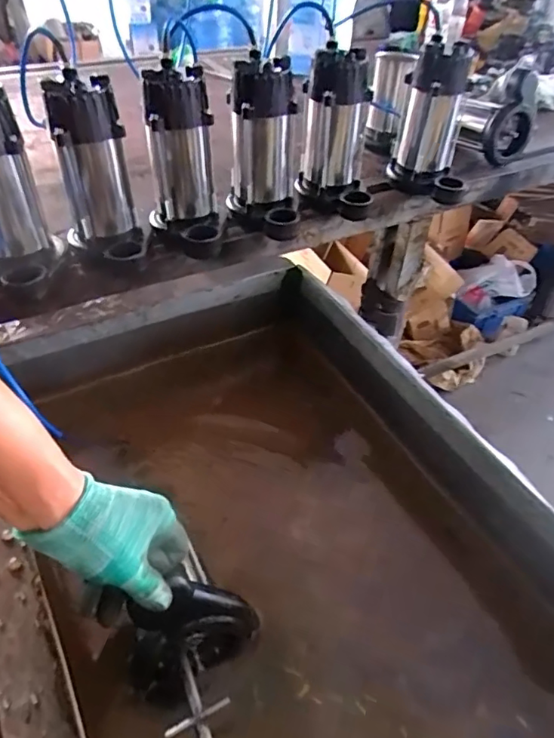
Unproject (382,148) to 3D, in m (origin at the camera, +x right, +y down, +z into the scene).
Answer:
(0.213, -0.447, 1.071)

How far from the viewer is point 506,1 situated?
5.346 ft

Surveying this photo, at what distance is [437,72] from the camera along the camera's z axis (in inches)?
33.70

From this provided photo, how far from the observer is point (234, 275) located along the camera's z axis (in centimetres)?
77.9

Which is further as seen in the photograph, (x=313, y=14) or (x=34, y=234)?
(x=313, y=14)

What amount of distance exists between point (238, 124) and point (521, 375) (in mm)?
1272

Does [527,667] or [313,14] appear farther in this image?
[313,14]

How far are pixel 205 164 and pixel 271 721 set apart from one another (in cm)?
71.4

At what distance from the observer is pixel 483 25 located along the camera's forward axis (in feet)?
5.387

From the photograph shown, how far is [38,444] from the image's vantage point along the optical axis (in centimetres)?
37.5

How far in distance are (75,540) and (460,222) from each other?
1719mm

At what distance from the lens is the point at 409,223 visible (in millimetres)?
1025

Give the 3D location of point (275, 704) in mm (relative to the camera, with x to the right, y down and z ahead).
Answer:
(-2, 342, 540)

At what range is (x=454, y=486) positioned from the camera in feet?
1.969

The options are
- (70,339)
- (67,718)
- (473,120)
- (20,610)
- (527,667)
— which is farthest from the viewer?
(473,120)

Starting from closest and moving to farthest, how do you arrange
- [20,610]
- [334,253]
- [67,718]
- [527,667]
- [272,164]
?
[67,718], [20,610], [527,667], [272,164], [334,253]

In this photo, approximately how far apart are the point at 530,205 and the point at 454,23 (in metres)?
0.587

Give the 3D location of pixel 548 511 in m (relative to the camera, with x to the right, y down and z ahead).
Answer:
(0.256, 0.134, 0.499)

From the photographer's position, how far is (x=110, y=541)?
387 millimetres

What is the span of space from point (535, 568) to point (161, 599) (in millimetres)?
349

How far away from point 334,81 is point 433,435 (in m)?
0.555

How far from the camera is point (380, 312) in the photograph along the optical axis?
3.752 feet

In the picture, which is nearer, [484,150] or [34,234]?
[34,234]
